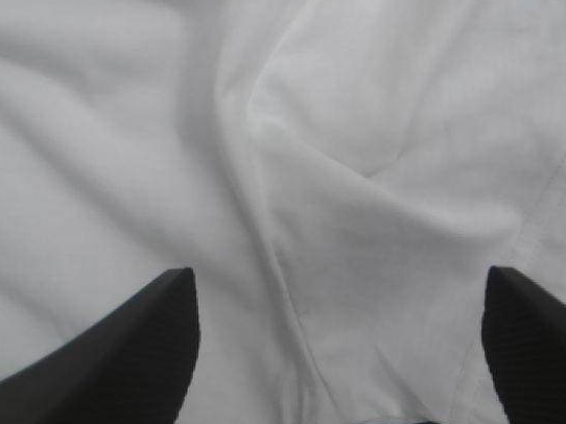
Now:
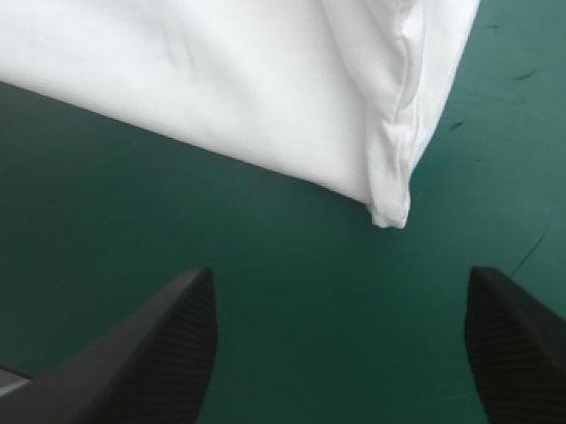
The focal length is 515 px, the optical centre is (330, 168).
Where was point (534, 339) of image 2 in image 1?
on the gripper
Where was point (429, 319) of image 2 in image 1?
out of view
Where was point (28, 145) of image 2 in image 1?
out of view
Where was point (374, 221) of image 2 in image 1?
out of view
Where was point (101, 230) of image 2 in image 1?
out of view
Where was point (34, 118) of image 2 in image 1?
out of view
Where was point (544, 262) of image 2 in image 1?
out of view
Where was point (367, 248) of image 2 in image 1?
out of view
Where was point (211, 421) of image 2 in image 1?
out of view
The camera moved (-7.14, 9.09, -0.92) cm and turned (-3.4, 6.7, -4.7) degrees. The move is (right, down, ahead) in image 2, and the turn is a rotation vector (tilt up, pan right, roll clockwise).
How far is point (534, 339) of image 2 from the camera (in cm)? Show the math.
In image 1: it moves with the camera, so can't triangulate
Depth by eye ≈ 8.6 cm
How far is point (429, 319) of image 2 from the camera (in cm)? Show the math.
In image 1: out of view, so can't triangulate
Depth by eye ≈ 23.2 cm
